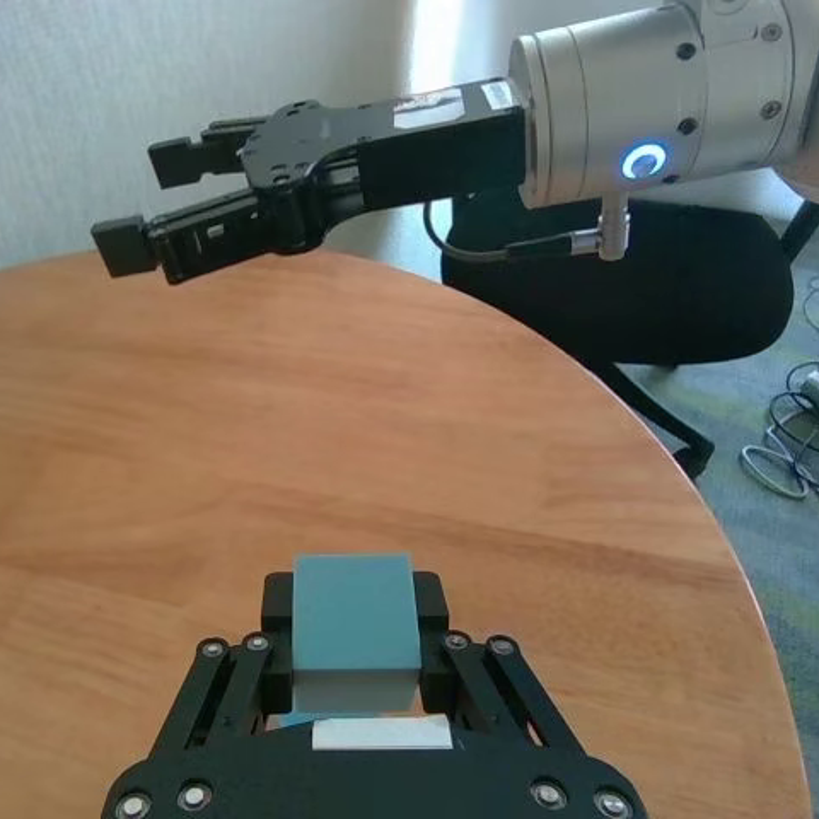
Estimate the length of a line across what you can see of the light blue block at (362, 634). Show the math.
Real size ≈ 2.8 cm
Edge pixels: (292, 636), (416, 633)
Size in pixels = √((416 − 292)² + (636 − 633)²) = 124 px
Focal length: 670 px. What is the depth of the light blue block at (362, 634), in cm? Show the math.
Depth = focal length × real size / size in pixels = 670 × 2.8 / 124 = 15.1 cm
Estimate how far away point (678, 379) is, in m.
1.449
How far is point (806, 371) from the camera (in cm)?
145.8
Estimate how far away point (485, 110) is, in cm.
22.1
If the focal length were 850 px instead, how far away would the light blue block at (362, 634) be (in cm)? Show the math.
Depth = focal length × real size / size in pixels = 850 × 2.8 / 124 = 19.2 cm
